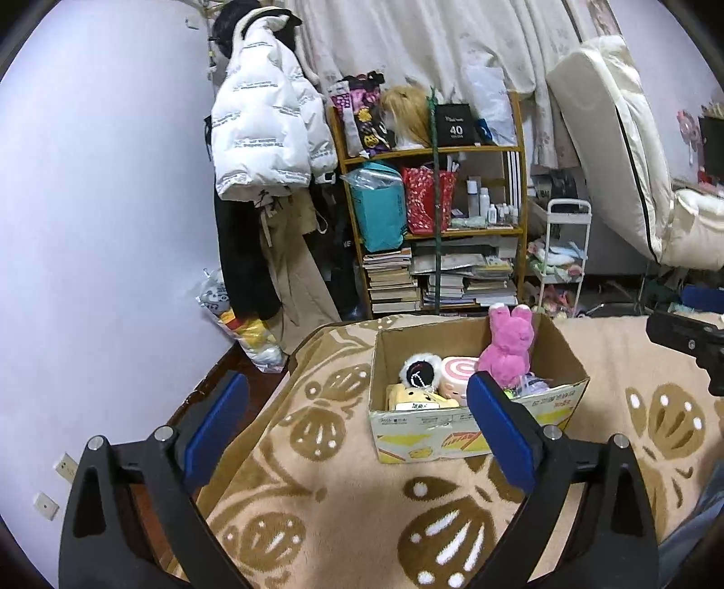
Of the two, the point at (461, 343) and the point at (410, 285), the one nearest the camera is the point at (461, 343).
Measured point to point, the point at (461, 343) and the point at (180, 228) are 105 cm apart.
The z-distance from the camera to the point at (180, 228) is 91 cm.
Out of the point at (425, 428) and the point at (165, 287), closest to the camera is the point at (425, 428).
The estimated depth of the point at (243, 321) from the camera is 102 cm.
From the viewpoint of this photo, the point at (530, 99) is 81 cm away.
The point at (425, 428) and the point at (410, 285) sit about 91 cm from each other.
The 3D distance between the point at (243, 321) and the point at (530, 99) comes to 154 cm.
